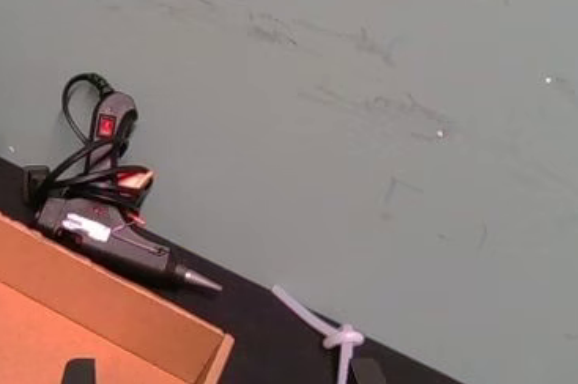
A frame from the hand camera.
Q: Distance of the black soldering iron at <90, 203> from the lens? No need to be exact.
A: Approx. 0.39 m
